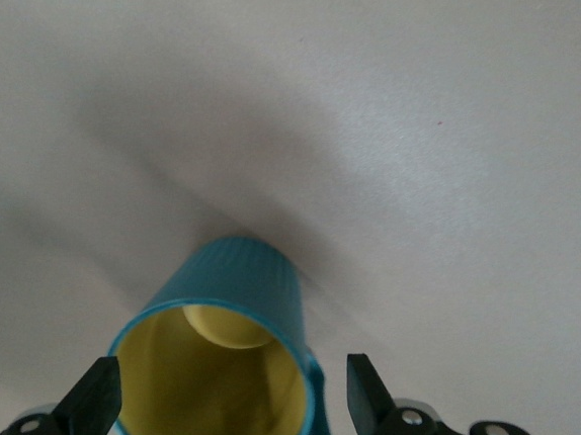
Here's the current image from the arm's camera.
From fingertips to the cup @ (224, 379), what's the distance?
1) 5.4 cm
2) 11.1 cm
1)
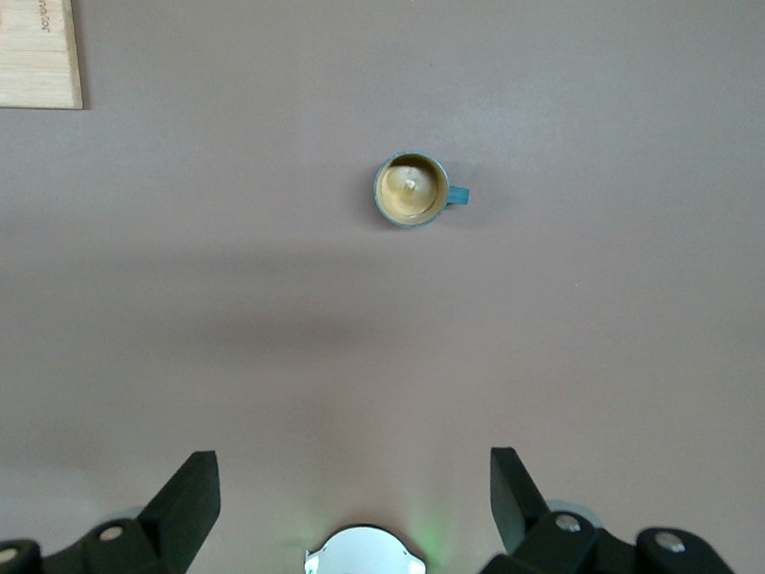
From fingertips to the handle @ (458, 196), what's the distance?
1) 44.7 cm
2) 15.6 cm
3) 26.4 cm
1)
